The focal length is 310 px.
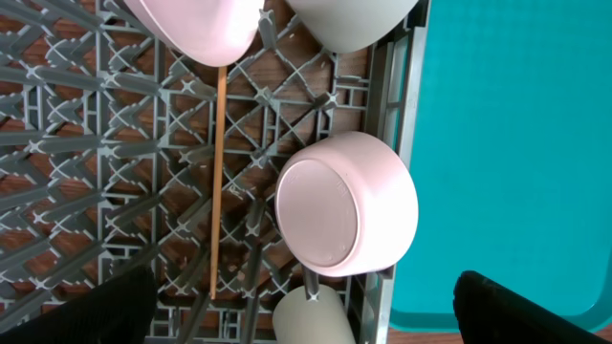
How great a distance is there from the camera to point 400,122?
0.749ft

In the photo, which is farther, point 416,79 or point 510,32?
point 510,32

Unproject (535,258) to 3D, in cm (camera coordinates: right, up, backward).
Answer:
(26.6, -10.0, -35.7)

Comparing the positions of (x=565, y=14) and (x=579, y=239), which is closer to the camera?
(x=565, y=14)

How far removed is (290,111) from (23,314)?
1.022ft

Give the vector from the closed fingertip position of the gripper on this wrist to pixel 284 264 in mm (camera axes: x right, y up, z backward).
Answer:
(-23, -64, -237)

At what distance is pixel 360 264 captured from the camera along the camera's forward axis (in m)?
0.217

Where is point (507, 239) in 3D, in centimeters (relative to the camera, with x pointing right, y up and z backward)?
(22.8, -7.6, -35.1)

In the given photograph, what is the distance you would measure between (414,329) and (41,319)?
1.191ft

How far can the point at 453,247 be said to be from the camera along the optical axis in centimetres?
34.8

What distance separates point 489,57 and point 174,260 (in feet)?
1.269

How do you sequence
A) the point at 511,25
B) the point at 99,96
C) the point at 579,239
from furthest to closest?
the point at 579,239, the point at 511,25, the point at 99,96

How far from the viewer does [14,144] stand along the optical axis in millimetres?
261

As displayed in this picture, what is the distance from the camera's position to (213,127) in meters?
0.299

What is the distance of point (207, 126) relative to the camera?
300mm

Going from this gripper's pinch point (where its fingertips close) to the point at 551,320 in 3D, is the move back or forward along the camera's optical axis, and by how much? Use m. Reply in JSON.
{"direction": "back", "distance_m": 0.031}

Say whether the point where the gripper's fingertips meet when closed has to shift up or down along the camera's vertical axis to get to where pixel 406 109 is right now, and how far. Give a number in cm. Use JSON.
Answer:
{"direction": "up", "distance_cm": 7.9}

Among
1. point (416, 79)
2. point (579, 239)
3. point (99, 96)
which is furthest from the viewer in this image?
point (579, 239)

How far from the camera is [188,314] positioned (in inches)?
11.54

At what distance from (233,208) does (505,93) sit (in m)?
0.308

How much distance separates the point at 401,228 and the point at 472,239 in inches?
7.24

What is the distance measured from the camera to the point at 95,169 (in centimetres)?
29.6

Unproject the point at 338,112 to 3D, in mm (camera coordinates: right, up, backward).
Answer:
(30, 60, -307)

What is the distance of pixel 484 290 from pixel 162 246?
304 mm

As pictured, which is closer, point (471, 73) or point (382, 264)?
point (382, 264)

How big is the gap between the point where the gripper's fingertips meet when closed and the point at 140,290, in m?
0.047

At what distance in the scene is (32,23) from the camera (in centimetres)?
26.5
